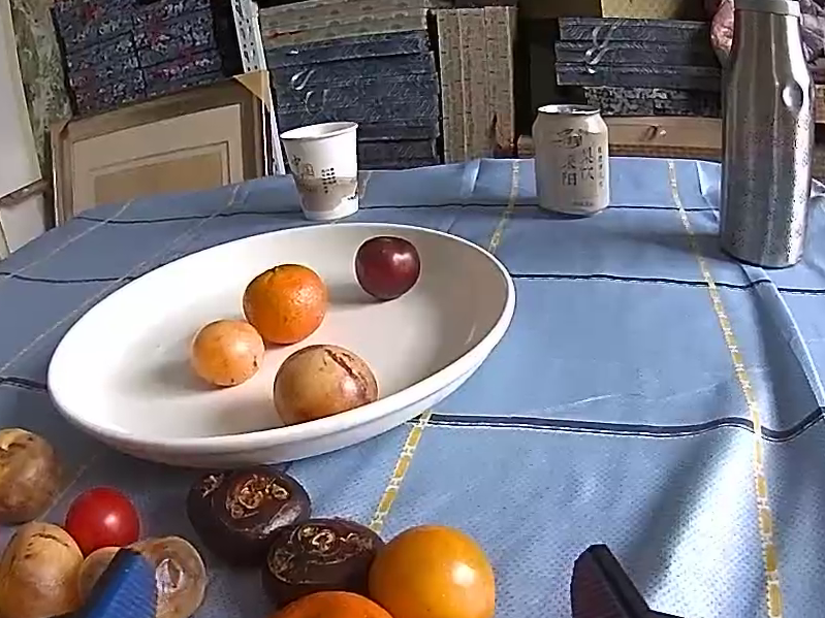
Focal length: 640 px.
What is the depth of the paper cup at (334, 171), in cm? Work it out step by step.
Physical span ≈ 6.4 cm
Edge pixels: (290, 173), (359, 170)
Span in pixels = √((359 - 290)² + (173 - 170)²) = 69 px
Depth = focal length × physical span / span in pixels = 640 × 6.4 / 69 = 59.4 cm
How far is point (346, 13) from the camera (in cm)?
125.7
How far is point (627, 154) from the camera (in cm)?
122.0
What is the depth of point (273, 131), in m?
1.41
